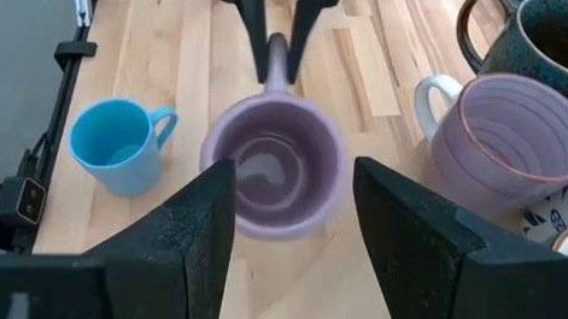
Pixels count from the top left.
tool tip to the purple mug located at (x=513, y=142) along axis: 7 inches
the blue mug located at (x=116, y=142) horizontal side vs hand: left
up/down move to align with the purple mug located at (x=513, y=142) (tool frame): down by 3 inches
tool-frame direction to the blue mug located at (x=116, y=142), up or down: down
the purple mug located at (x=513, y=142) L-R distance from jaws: right by 7 inches
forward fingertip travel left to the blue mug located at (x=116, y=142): 13 inches
